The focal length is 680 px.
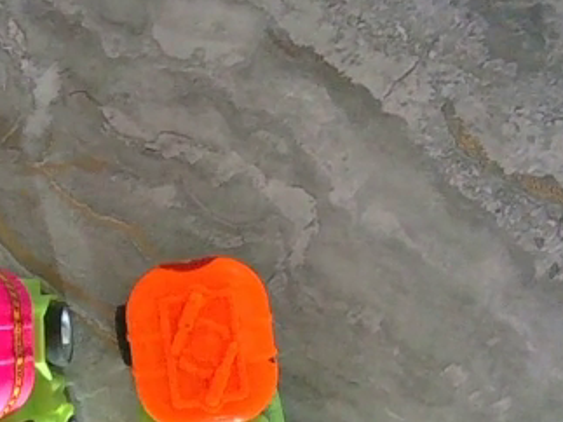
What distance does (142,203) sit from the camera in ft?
0.49

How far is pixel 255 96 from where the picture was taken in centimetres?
15.1

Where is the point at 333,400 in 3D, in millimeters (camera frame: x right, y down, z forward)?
(11, 41, 149)

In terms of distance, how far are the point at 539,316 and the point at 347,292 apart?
4.1 centimetres

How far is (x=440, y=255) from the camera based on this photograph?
0.499ft

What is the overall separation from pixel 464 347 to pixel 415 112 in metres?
0.05

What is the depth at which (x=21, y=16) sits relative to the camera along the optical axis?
148 millimetres

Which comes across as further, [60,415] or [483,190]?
[483,190]

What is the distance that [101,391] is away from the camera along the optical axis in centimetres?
14.6

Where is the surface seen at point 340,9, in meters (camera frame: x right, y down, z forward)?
(0.013, -0.044, 0.153)

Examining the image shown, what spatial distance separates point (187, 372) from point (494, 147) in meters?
0.08

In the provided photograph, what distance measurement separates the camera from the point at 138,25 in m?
0.15

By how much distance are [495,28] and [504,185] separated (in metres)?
0.03

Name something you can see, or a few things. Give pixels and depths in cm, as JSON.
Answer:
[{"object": "end orange-topped truck", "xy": [203, 372], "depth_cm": 11.2}]

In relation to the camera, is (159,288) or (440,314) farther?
(440,314)

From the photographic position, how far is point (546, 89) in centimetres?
15.5

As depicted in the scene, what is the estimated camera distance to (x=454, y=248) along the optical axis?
15.2 cm
